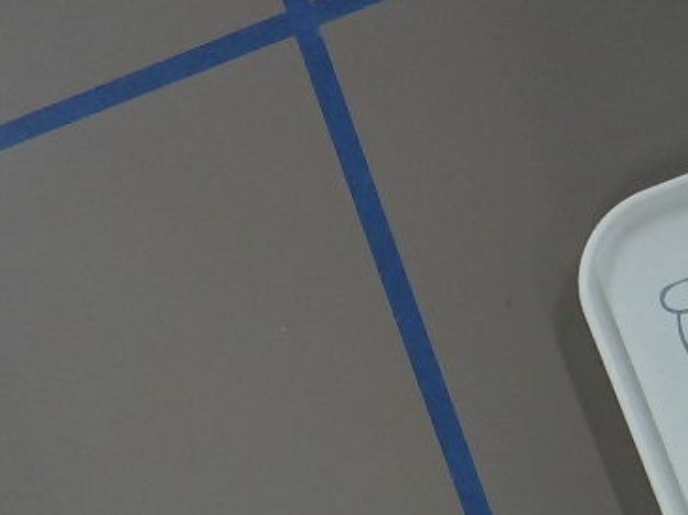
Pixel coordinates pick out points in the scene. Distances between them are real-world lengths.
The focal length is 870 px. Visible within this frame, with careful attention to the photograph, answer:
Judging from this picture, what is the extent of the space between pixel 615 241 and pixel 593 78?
0.063 meters

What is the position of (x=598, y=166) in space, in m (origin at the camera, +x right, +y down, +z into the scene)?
(0.096, -0.034, 0.337)

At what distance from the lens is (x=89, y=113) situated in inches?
13.99

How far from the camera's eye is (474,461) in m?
0.332

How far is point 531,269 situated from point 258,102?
12.5cm

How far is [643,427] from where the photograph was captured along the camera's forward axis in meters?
0.320

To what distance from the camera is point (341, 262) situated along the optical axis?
1.124 feet

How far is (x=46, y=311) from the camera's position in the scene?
1.150ft

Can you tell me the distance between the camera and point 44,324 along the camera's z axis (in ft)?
1.149

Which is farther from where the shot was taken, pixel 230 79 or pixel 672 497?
pixel 230 79

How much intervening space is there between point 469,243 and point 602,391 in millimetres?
75

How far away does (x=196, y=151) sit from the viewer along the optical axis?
1.150ft

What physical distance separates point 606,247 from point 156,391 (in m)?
0.182

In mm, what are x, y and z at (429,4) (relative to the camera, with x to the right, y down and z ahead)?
(33, -97, 348)

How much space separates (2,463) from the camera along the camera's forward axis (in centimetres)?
34.7

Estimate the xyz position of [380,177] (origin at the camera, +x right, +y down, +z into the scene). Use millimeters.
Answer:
(14, -31, 344)

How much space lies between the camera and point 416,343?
33.7 cm

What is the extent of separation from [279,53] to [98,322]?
0.129 meters

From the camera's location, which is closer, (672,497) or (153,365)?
(672,497)

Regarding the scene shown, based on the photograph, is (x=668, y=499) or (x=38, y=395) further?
(x=38, y=395)

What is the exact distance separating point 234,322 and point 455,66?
13.1 centimetres
